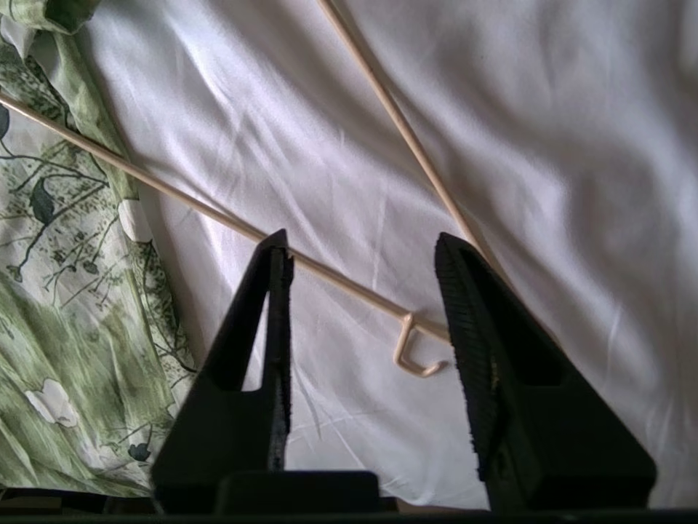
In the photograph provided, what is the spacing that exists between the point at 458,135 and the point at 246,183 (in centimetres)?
9.1

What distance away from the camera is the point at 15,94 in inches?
7.85

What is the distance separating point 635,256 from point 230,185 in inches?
6.85

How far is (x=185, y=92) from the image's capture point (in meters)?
0.188

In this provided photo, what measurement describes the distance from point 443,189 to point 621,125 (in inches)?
2.66

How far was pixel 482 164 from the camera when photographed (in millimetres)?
184

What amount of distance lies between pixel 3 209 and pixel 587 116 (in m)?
0.271

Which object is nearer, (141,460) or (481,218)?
(481,218)

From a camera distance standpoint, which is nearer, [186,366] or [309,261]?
[309,261]

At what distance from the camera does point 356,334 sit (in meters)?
0.231

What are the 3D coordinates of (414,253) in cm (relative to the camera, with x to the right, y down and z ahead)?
(2.8, -0.4, 20.5)

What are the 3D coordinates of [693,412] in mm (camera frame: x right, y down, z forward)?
(169, 74, 235)

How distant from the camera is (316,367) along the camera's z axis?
0.809 ft

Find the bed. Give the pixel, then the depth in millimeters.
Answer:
(516,146), 180 millimeters

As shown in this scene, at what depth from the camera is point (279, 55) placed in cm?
17.6

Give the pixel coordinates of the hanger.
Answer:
[167,185]

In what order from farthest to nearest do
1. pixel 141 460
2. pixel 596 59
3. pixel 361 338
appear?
pixel 141 460
pixel 361 338
pixel 596 59

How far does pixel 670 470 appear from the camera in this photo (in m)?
0.255

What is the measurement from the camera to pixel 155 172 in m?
0.211
